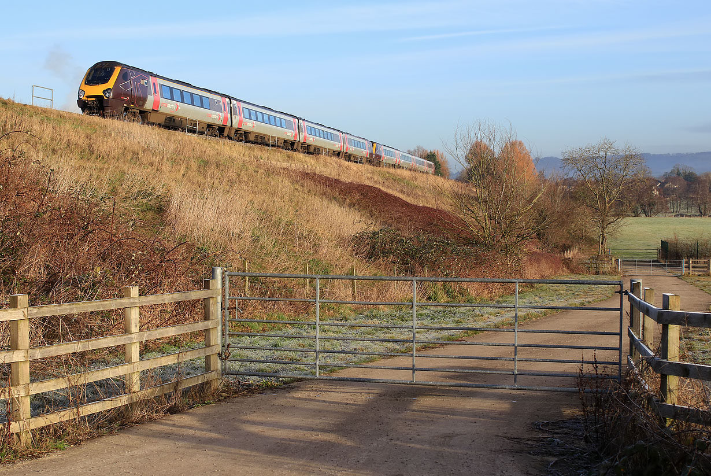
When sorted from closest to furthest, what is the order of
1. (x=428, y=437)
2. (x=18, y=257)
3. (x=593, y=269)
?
1. (x=428, y=437)
2. (x=18, y=257)
3. (x=593, y=269)

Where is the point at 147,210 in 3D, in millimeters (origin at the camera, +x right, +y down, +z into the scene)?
(-6092, -811, 17219)

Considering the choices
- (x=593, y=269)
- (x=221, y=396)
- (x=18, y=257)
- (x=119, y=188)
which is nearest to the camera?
(x=221, y=396)

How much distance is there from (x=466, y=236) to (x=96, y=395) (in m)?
20.7

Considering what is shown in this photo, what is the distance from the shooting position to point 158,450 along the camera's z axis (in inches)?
223

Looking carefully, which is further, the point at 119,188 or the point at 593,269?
the point at 593,269

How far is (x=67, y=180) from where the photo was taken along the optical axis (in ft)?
48.4

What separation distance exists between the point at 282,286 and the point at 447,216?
16226mm

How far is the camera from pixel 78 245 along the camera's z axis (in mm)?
11141

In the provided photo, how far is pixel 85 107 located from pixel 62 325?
24560mm

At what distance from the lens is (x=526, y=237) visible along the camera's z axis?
24.9 m

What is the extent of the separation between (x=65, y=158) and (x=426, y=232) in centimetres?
1404

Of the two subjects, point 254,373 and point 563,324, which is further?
point 563,324

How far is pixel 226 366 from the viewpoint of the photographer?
8219 mm

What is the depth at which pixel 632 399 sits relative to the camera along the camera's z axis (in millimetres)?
5031

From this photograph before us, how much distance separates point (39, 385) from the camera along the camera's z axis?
550 centimetres

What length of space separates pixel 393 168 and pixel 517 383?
48505 mm

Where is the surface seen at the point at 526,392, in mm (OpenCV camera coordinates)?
(2398, 2160, 8242)

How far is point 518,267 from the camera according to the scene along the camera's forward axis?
24.8 m

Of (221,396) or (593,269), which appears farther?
(593,269)

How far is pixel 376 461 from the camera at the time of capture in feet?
17.7

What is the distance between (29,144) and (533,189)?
23.7m

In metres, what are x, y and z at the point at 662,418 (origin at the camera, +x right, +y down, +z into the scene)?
(2.41, 1.42, 4.64)
